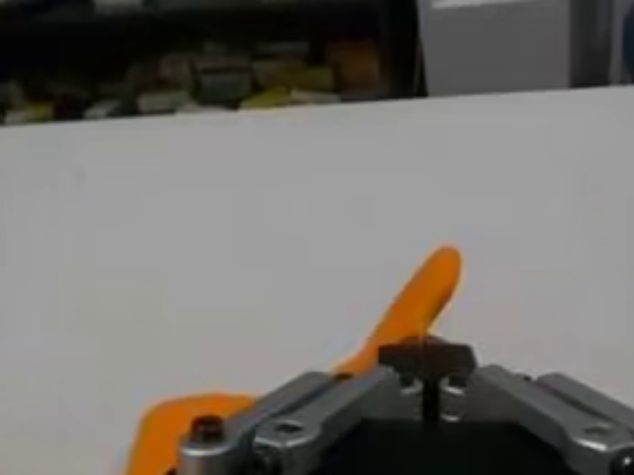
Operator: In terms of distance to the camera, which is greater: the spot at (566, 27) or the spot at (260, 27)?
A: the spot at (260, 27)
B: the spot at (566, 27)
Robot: A: the spot at (260, 27)
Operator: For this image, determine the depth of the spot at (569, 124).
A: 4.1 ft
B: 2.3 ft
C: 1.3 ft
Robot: C: 1.3 ft
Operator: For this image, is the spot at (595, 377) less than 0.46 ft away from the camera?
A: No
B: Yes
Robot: A: No
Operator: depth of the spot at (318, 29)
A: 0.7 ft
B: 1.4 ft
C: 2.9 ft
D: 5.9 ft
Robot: D: 5.9 ft
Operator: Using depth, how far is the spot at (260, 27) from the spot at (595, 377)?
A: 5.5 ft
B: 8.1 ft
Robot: A: 5.5 ft
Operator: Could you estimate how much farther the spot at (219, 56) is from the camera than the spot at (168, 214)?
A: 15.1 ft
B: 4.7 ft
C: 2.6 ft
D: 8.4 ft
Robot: B: 4.7 ft
